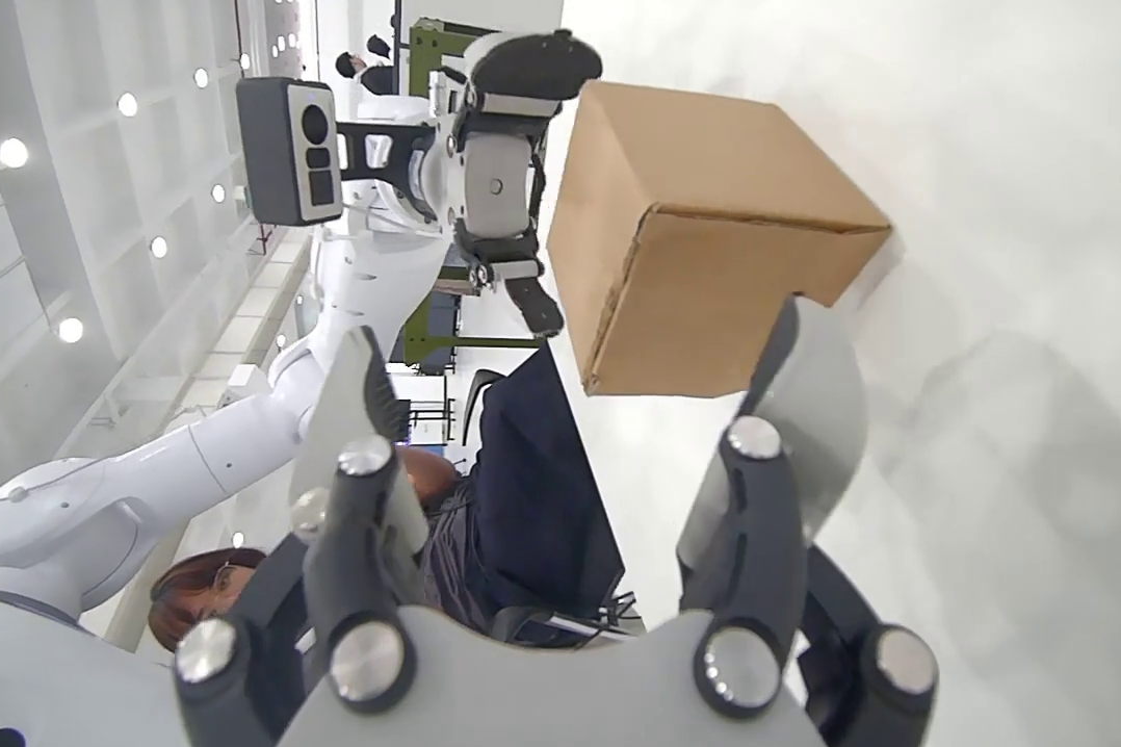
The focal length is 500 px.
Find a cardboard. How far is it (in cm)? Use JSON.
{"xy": [699, 209], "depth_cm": 12.9}
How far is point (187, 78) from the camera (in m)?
5.472
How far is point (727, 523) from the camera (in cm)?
7.6
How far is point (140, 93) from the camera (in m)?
4.860
